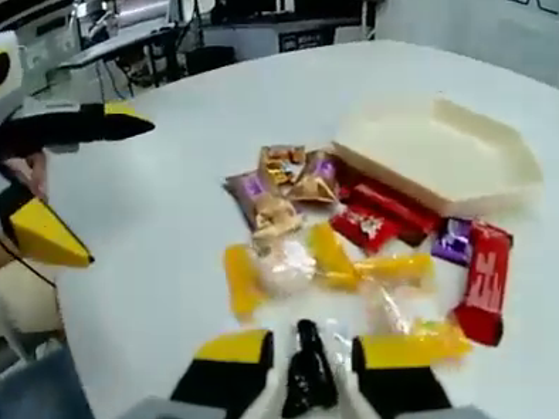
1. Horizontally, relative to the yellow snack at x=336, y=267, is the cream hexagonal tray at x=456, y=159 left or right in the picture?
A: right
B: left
A: right
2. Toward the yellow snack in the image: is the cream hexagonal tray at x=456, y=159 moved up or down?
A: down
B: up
A: down
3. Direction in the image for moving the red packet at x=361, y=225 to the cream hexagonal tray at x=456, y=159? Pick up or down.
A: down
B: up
B: up
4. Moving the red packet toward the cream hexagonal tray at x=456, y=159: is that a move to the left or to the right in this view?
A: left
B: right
B: right
